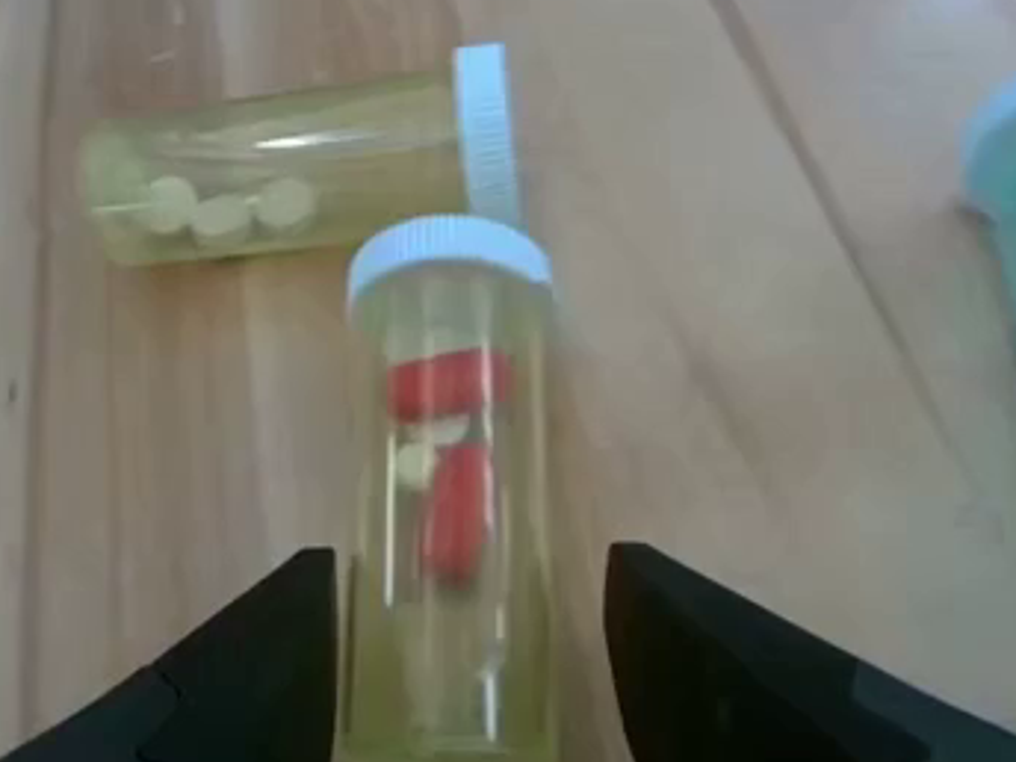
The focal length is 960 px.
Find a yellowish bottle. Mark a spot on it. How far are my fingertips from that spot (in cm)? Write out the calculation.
Where the fingertips would meet: pixel (482, 590), depth: about 11.0 cm
Yellowish bottle: pixel (450, 689), depth: about 10.2 cm
Ahead = object depth - fingertip depth = 10.2 - 11.0 = -0.8 cm
Right of the fingertips: about -0.4 cm
Down from the fingertips: about 0.9 cm
Total distance = sqrt(ahead^2 + right^2 + down^2) = sqrt((-0.8)^2 + (-0.4)^2 + 0.9^2) = 1.3 cm
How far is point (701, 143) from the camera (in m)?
0.151
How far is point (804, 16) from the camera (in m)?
0.163
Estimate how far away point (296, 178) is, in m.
0.144
